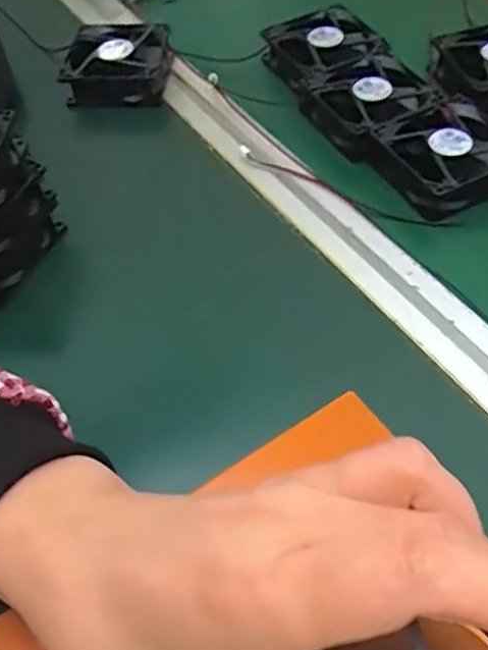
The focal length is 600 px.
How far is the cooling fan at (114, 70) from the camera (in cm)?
49.8
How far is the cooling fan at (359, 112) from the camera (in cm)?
45.4
